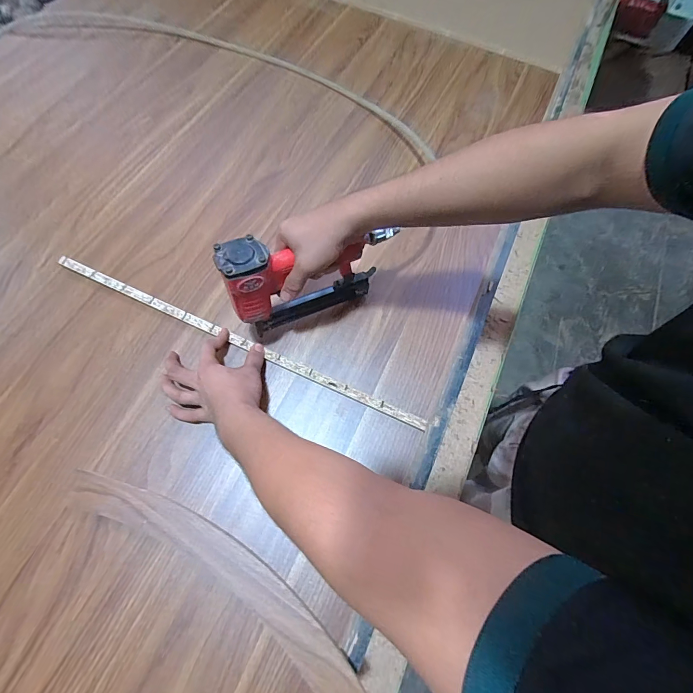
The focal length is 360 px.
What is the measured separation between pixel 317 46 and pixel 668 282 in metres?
1.751

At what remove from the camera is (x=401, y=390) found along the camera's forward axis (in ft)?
1.820

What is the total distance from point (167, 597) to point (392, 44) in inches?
48.17

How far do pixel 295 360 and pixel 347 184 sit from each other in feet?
1.299

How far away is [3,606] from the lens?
427mm

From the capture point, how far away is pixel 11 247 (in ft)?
2.029

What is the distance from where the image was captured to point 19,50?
804 millimetres

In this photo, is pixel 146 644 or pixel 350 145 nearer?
pixel 146 644

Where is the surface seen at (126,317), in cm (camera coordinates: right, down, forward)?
(-36.0, -4.8, 57.9)

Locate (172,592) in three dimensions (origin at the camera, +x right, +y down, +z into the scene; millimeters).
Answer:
(-215, 304, 439)

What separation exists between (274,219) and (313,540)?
0.579 meters

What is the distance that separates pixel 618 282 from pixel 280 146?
1.690 metres

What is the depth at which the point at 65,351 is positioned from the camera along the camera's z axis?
55.5cm

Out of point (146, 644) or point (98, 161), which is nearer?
point (146, 644)

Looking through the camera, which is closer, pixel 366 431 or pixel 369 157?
pixel 366 431

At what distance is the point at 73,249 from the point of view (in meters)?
0.620

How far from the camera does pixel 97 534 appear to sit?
45.7 centimetres

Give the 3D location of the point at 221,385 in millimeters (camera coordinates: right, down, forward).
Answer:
(-159, 50, 452)

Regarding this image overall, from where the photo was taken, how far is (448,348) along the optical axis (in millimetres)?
598

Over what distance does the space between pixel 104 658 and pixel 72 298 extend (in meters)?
0.508

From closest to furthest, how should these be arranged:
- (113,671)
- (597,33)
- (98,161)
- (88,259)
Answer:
1. (113,671)
2. (88,259)
3. (98,161)
4. (597,33)

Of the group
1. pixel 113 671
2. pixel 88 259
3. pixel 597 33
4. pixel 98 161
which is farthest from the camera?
pixel 597 33

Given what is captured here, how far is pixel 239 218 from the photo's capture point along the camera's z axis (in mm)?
664
